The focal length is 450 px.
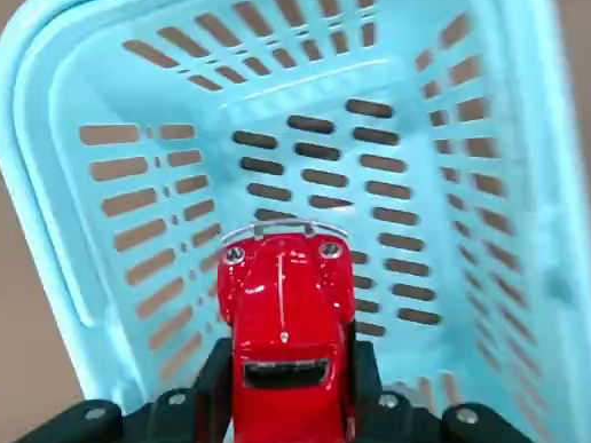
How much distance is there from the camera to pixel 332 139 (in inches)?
13.70

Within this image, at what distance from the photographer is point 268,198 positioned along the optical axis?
14.42 inches

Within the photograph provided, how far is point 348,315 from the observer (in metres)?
0.14

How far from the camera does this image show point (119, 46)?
21.3 centimetres

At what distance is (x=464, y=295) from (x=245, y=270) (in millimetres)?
258

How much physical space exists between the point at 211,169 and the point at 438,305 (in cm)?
21.4

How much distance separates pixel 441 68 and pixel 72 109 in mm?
196

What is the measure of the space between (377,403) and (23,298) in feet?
1.36

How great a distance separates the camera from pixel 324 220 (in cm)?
36.2

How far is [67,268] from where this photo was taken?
0.20 m

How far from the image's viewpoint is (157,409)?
0.347ft

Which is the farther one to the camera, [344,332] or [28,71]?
[28,71]

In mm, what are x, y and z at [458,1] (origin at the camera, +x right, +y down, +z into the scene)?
(70, -94, 184)

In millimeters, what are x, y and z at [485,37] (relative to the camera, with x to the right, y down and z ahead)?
(77, -75, 175)

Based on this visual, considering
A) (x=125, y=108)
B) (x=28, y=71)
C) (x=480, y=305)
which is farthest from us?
(x=480, y=305)

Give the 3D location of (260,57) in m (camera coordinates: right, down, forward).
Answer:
(-0.022, -0.105, 0.284)

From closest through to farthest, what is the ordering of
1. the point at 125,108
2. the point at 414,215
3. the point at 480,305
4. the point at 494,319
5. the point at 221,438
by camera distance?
1. the point at 221,438
2. the point at 125,108
3. the point at 494,319
4. the point at 480,305
5. the point at 414,215

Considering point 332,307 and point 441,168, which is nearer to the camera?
point 332,307

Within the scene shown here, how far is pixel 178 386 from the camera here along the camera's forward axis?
0.859 feet

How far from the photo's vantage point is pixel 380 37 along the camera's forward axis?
0.942 feet

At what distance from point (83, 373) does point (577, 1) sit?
0.39 meters

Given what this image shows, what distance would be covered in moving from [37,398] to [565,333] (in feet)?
1.52

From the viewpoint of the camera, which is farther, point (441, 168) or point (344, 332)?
point (441, 168)
